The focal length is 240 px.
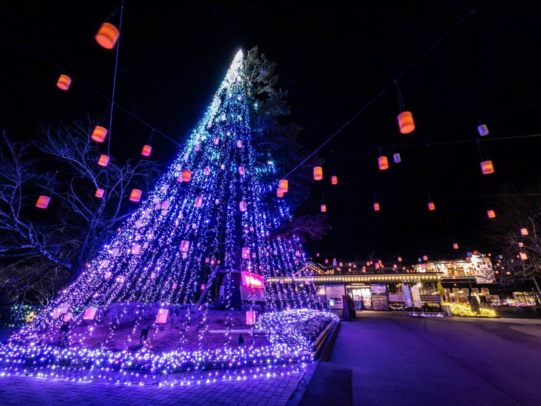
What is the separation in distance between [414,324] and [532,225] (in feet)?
31.9

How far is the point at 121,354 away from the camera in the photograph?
18.6 feet

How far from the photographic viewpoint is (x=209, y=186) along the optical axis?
11.8 m

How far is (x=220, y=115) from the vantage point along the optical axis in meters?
11.9

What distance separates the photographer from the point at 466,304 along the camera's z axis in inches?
870

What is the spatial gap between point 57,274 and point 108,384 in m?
13.3

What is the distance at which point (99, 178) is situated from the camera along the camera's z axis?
45.7ft

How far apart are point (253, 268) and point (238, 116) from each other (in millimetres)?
7849

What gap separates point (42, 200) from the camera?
331 inches

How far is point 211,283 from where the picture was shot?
10.6m

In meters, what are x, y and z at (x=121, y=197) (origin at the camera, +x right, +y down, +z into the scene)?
(-7.94, -0.29, 13.25)

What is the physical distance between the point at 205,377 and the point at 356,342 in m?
5.62

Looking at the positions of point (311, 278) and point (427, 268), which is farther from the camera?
point (427, 268)

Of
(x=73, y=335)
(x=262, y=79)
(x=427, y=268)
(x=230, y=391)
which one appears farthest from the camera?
(x=427, y=268)

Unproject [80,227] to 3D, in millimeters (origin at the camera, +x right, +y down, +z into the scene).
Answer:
(-9655, 1220, 12777)

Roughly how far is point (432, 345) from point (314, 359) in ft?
15.2

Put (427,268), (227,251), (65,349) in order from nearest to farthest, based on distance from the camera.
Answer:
(65,349) → (227,251) → (427,268)

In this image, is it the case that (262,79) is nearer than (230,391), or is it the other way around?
(230,391)

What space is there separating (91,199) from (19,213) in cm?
339

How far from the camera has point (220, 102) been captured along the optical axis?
12529 millimetres

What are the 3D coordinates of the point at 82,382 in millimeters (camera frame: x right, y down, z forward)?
(-3566, 3428, 4781)

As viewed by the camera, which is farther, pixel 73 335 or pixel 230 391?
pixel 73 335

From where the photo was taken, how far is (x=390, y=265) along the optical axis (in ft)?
111
